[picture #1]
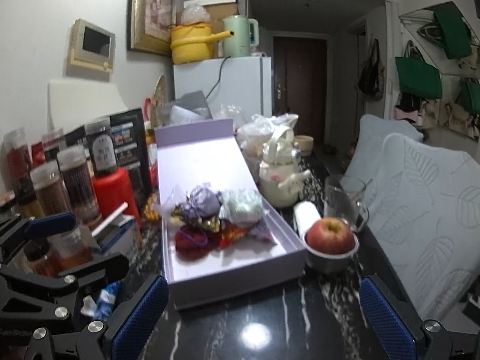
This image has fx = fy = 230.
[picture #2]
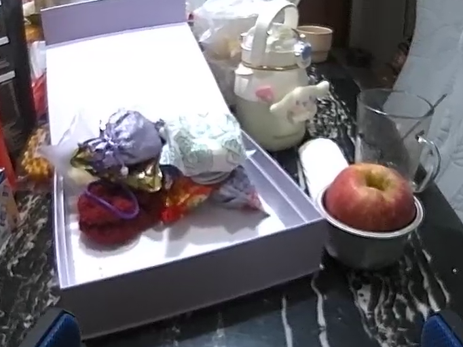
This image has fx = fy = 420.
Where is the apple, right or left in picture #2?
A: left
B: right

B

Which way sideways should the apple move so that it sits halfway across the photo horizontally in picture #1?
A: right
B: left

B

